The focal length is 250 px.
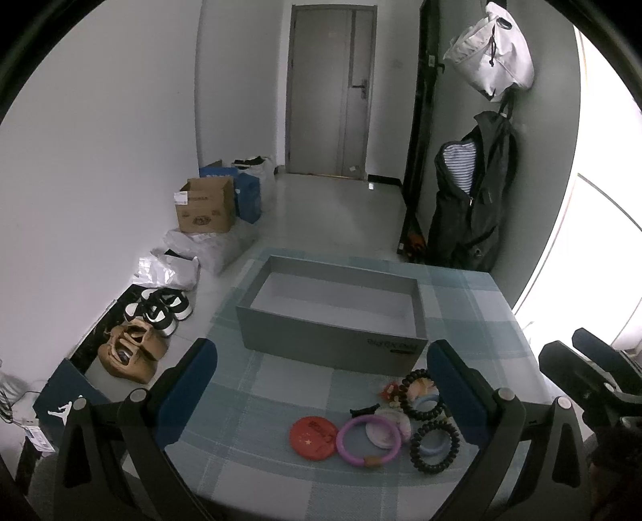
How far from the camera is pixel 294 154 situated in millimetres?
2422

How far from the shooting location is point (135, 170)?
735 mm

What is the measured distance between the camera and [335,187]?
7.153 ft

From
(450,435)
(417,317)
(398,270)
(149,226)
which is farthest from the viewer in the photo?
(149,226)

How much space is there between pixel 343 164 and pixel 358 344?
249.8cm

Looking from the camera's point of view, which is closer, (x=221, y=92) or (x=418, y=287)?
(x=418, y=287)

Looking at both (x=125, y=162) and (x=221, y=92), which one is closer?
(x=125, y=162)

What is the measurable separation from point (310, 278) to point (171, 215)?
1.067 meters

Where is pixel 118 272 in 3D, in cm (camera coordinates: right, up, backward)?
(-81.2, 0.4, -75.2)

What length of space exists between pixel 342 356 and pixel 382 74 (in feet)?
8.471

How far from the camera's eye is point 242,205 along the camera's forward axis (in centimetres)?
127.5

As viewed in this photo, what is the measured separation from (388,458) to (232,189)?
1.214 m

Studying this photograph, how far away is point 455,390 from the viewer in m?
0.076

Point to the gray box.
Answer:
[333,317]

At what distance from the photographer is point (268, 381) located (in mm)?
224

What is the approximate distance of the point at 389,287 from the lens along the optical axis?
29.0cm

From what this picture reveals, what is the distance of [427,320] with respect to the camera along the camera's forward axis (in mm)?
306

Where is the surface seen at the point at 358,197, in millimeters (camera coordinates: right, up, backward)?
(324, 633, -1994)
